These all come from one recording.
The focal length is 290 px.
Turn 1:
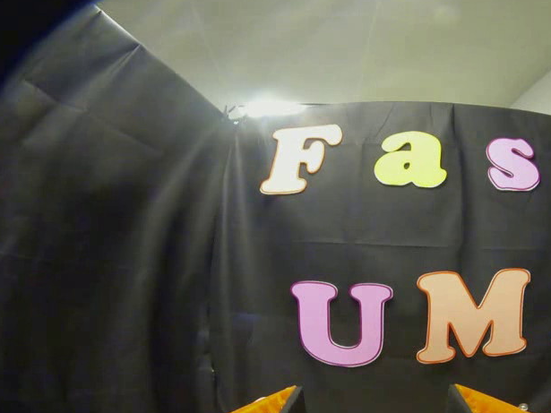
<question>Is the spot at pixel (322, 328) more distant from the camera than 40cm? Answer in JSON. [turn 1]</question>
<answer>{"value": true}</answer>
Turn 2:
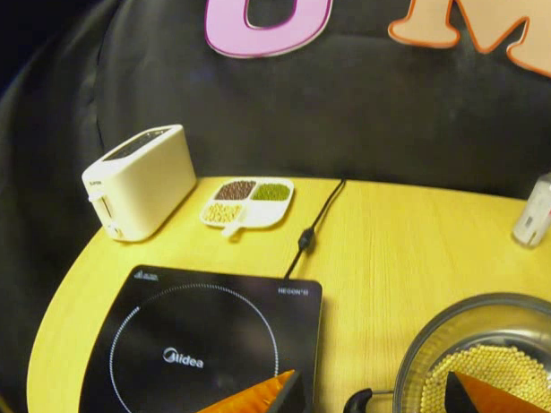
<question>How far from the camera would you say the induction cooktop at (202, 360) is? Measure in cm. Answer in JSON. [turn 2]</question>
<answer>{"value_cm": 23.6}</answer>
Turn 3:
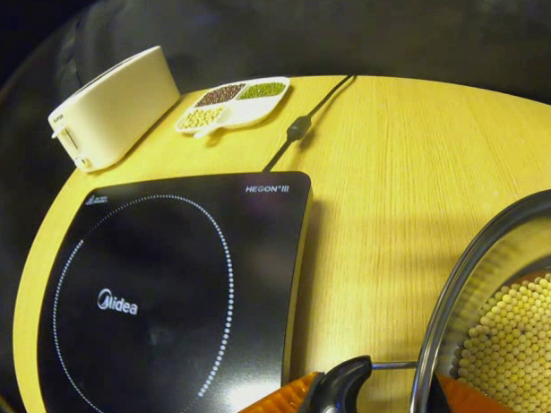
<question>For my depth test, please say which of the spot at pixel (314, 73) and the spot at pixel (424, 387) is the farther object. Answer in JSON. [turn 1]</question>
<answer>{"value": "spot at pixel (314, 73)"}</answer>
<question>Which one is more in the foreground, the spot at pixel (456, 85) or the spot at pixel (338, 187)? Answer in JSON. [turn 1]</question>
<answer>{"value": "spot at pixel (338, 187)"}</answer>
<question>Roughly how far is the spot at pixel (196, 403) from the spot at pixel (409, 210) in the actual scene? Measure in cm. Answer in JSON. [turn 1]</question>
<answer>{"value_cm": 99.0}</answer>
